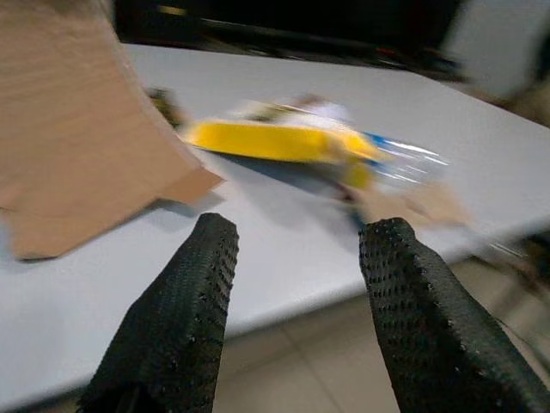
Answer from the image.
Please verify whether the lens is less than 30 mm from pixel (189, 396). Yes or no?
no
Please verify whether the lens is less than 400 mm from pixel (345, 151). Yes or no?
yes
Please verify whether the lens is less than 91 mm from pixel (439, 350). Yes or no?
yes
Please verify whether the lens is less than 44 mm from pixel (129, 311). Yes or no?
no
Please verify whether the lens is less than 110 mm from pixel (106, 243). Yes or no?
no
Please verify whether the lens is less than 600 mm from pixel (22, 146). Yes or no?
yes
